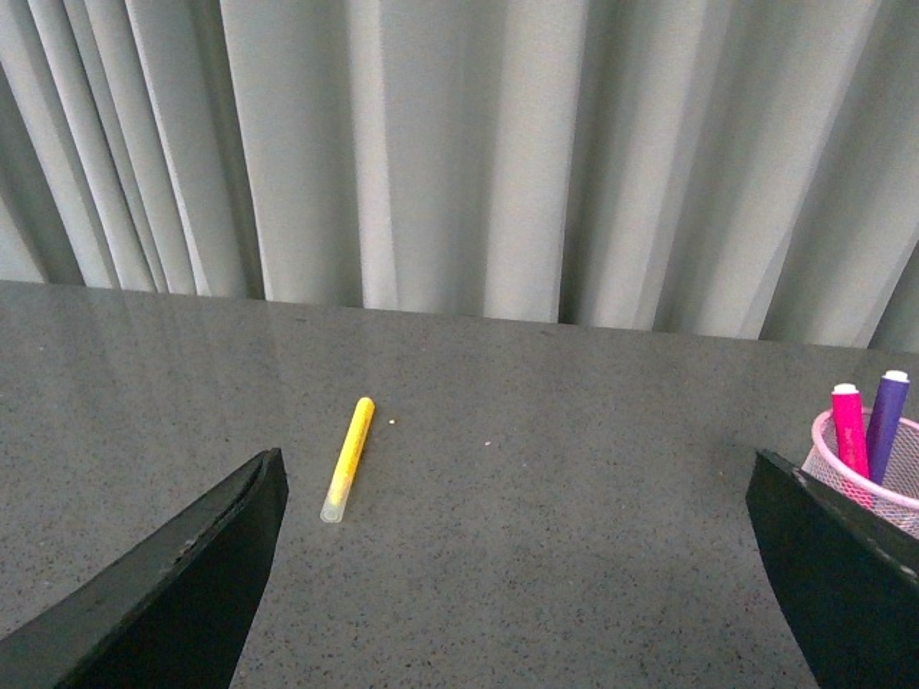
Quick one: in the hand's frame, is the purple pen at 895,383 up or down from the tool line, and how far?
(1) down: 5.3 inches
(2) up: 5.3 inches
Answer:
(1)
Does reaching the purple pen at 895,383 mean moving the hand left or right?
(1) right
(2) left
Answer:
(1)
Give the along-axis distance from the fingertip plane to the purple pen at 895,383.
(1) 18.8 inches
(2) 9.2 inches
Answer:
(2)
